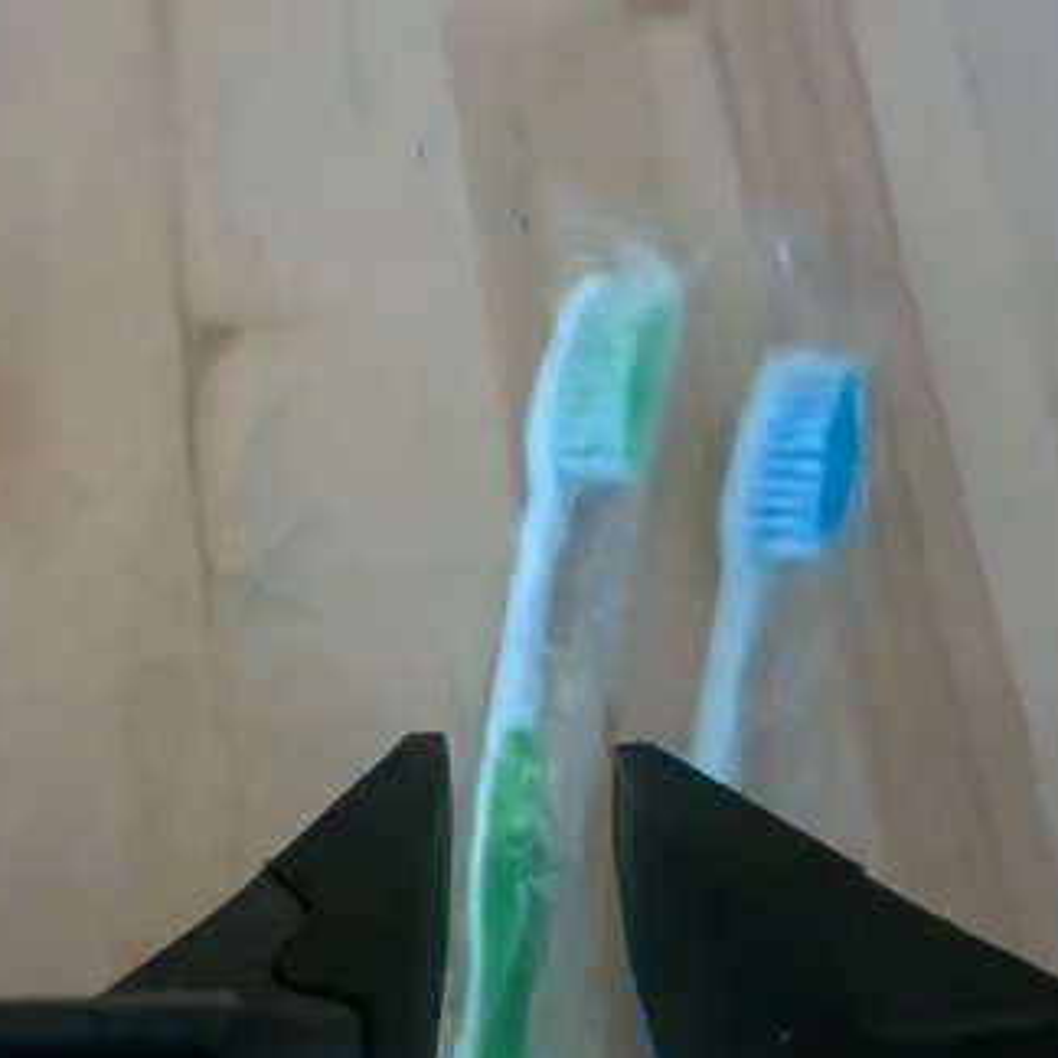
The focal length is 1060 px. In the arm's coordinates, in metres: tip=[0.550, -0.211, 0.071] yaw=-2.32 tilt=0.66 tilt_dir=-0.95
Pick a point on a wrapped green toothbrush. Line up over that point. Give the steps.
Wrapped green toothbrush: pixel (550, 560)
Where the gripper would land: (485, 808)
Gap right in the picture ≈ 0.010 m
Gap up in the picture ≈ 0.034 m
Picture right, in the arm's axes = (cos(yaw), sin(yaw)) = (cos(-2.32), sin(-2.32)) = (-0.681, -0.732)
Picture up, in the arm's axes = (-sin(yaw), cos(yaw)) = (0.732, -0.681)
Move = gap right × picture right + gap up × picture up = 0.010 × (-0.681, -0.732) + 0.034 × (0.732, -0.681) = (0.018, -0.030) m
Target = tip + move = (0.550, -0.211) + (0.018, -0.030) = (0.568, -0.241) m
Length of the move = √(0.018² + (-0.030)²) = 0.035 m
Lined up to begin with (within 0.02 m)? 0.035 ≥ 0.02, so no
